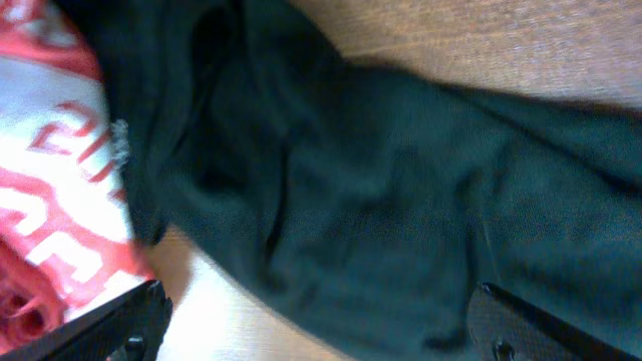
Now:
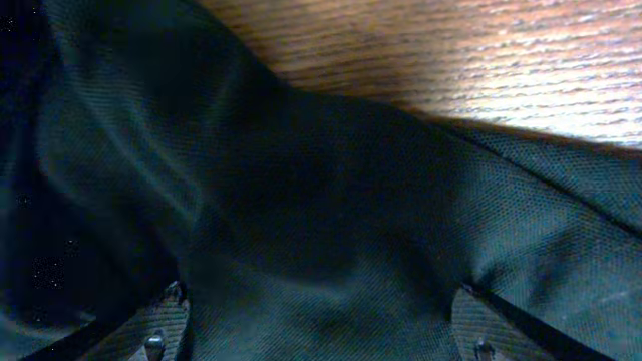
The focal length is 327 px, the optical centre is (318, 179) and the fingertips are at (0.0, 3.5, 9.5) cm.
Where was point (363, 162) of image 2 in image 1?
[387, 106]
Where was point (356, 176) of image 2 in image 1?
[384, 113]
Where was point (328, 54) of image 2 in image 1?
[373, 46]
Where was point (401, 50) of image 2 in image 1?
[413, 43]
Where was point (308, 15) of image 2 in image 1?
[363, 26]
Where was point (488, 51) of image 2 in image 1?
[460, 44]
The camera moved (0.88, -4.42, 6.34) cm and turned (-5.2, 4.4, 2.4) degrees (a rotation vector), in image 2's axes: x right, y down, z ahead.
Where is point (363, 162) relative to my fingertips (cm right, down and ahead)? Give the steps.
Match in image 1: (387, 106)
Lens distortion: small
Without the rotation = (387, 106) rotated by (5.2, -4.4, -2.4) degrees = (359, 73)
Shift in y = 73 - 162 = -89 px
Pixels from centre = 73 - 179 = -106 px
Depth = (focal length * move down - pixels from centre * move ahead) / shift = (327 * (-4.42) - (-106) * 6.34) / (-89) = (-1445.34 - (-672.04)) / (-89) = -773.3 / (-89) = 8.7 cm
Right of the camera = (x - centre x) * depth / focal length = (363 - 318) * 8.7 / 327 = 1.2 cm
Down from the camera = (y - centre y) * depth / focal length = (162 - 179) * 8.7 / 327 = -0.5 cm
Offset = (right, down, depth) - fingertips = (1.2, -0.5, 8.7) - (0.0, 3.5, 9.5) = (1.2, -4.0, -0.8) cm
Between the fingers? no
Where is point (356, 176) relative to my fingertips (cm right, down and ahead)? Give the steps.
Match in image 1: (384, 113)
Lens distortion: small
Without the rotation = (384, 113) rotated by (5.2, -4.4, -2.4) degrees = (356, 80)
Shift in y = 80 - 176 = -96 px
Pixels from centre = 80 - 179 = -99 px
Depth = (focal length * move down - pixels from centre * move ahead) / shift = (327 * (-4.42) - (-99) * 6.34) / (-96) = (-1445.34 - (-627.66)) / (-96) = -817.68 / (-96) = 8.5 cm
Right of the camera = (x - centre x) * depth / focal length = (356 - 318) * 8.5 / 327 = 1.0 cm
Down from the camera = (y - centre y) * depth / focal length = (176 - 179) * 8.5 / 327 = -0.1 cm
Offset = (right, down, depth) - fingertips = (1.0, -0.1, 8.5) - (0.0, 3.5, 9.5) = (1.0, -3.6, -1.0) cm
Between the fingers? no
